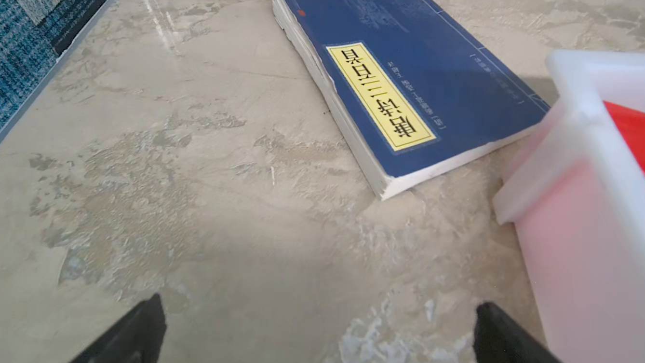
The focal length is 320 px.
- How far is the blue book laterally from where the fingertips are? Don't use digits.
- right: seven centimetres
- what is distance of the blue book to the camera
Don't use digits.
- twenty-two centimetres
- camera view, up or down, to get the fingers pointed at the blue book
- up
